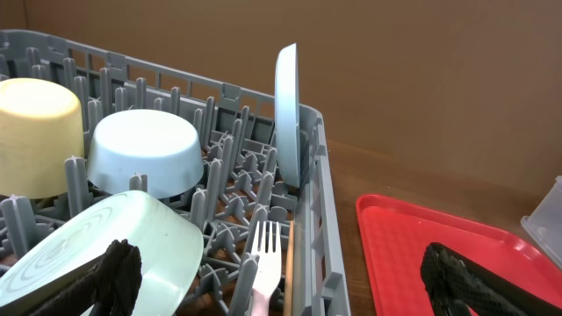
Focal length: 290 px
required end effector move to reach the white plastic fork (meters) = left 0.009, down 0.101 and forward 0.083
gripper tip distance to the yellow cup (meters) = 0.232
